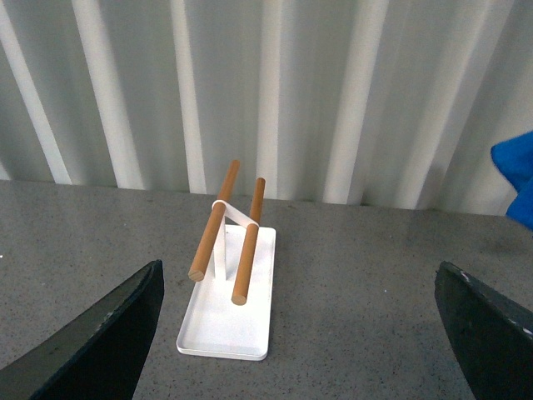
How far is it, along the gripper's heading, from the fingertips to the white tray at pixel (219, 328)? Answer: Approximately 204 mm
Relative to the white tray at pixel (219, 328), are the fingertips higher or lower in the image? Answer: Higher
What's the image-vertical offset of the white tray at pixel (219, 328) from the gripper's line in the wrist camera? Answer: 271 mm down
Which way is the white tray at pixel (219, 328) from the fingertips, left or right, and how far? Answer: 67 mm left
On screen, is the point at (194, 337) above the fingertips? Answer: No
